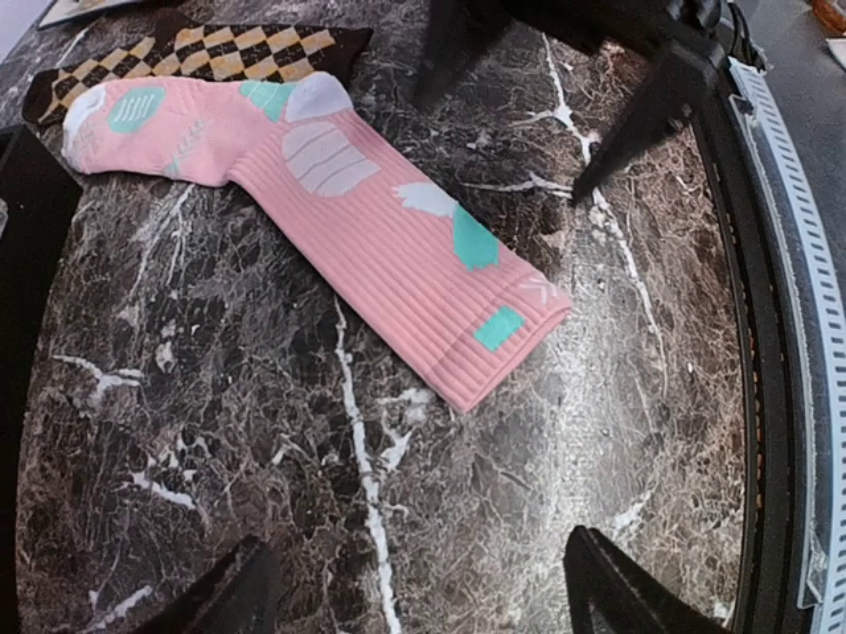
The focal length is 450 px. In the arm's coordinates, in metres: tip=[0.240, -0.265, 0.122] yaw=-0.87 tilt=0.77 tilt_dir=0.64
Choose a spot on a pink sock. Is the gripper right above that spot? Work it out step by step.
Pink sock: pixel (463, 309)
Going straight down, the gripper lands at: (408, 519)
Gap right in the picture ≈ 0.026 m
Gap up in the picture ≈ 0.097 m
Picture right, in the arm's axes = (cos(yaw), sin(yaw)) = (cos(-0.87), sin(-0.87)) = (0.645, -0.764)
Picture up, in the arm's axes = (-sin(yaw), cos(yaw)) = (0.764, 0.645)
Move = gap right · picture right + gap up · picture up = 0.026 · (0.645, -0.764) + 0.097 · (0.764, 0.645) = (0.091, 0.043) m
Target = tip + move = (0.240, -0.265) + (0.091, 0.043) = (0.331, -0.222) m
Distance to move = √(0.091² + 0.043²) = 0.101 m
Lined up (within 0.02 m)? 0.101 ≥ 0.02, so no
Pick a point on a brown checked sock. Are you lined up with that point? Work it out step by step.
Brown checked sock: pixel (280, 53)
Going straight down, the gripper lands at: (408, 519)
Gap right in the picture ≈ -0.092 m
Gap up in the picture ≈ 0.302 m
Picture right, in the arm's axes = (cos(yaw), sin(yaw)) = (cos(-0.87), sin(-0.87)) = (0.645, -0.764)
Picture up, in the arm's axes = (-sin(yaw), cos(yaw)) = (0.764, 0.645)
Move = gap right · picture right + gap up · picture up = -0.092 · (0.645, -0.764) + 0.302 · (0.764, 0.645) = (0.171, 0.265) m
Target = tip + move = (0.240, -0.265) + (0.171, 0.265) = (0.411, 0.000) m
Distance to move = √(0.171² + 0.265²) = 0.315 m
Lined up (within 0.02 m)? 0.315 ≥ 0.02, so no
